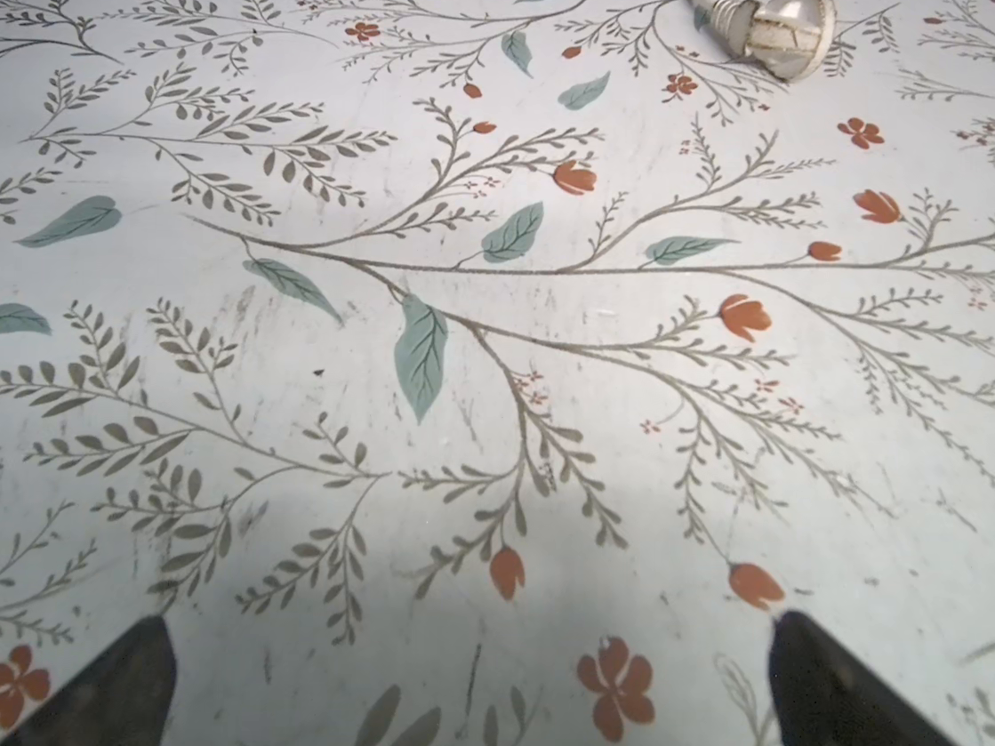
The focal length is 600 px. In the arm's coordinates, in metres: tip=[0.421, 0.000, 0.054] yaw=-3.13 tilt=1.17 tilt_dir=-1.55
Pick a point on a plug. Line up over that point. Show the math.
Plug: at (782, 32)
Spot straight below the gripper: (469, 701)
Gap right in the image ~ 0.125 m
Gap up in the image ~ 0.205 m
Image right, in the arm's axes = (cos(yaw), sin(yaw)) = (cos(-3.13), sin(-3.13)) = (-1.000, -0.012)
Image up, in the arm's axes = (-sin(yaw), cos(yaw)) = (0.012, -1.000)
Move = gap right * image right + gap up * image up = 0.125 * (-1.000, -0.012) + 0.205 * (0.012, -1.000) = (-0.123, -0.206) m
Target = tip + move = (0.421, 0.000) + (-0.123, -0.206) = (0.298, -0.206) m
Length of the move = sqrt((-0.123)**2 + (-0.206)**2) = 0.240 m
Lined up before moving (within 0.02 m)? 0.240 >= 0.02, so no
